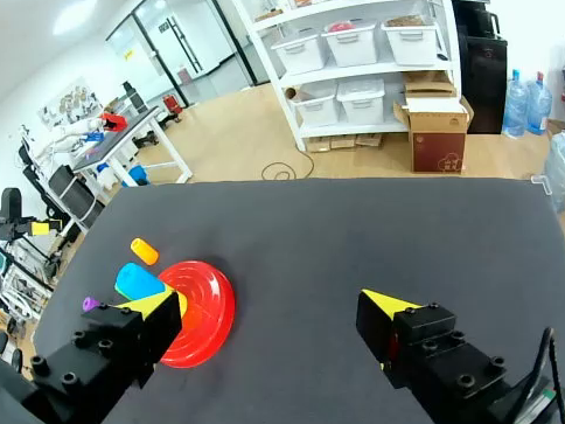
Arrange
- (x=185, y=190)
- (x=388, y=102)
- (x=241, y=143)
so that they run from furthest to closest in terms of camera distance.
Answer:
(x=241, y=143)
(x=388, y=102)
(x=185, y=190)

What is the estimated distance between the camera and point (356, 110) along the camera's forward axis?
148.2 cm

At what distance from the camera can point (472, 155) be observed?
123.3 cm

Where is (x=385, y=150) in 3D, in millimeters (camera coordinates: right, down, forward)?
(705, -419, 1546)

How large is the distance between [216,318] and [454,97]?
1556 mm

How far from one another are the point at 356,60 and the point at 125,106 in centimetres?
346.9

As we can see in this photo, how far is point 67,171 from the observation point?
4.958ft

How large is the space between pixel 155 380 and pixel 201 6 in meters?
4.246

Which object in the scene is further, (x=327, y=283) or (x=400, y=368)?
(x=327, y=283)

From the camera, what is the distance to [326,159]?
1.694 meters

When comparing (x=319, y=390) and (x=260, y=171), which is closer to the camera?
(x=319, y=390)

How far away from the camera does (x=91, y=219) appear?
1731mm

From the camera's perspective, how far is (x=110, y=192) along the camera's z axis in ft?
9.527

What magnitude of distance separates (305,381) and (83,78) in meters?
4.817

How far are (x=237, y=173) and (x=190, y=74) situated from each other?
281.4cm

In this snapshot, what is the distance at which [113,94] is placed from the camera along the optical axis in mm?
3285

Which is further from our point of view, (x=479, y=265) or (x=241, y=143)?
(x=241, y=143)

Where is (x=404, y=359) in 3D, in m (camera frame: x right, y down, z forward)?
(0.046, 0.056, 0.073)

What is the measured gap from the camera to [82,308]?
429 millimetres

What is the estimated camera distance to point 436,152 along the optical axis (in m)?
1.145

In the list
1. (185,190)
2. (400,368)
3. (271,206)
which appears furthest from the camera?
(185,190)

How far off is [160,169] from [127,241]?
7.657ft

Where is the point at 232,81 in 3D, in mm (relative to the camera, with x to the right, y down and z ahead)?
(-788, -2102, 3521)
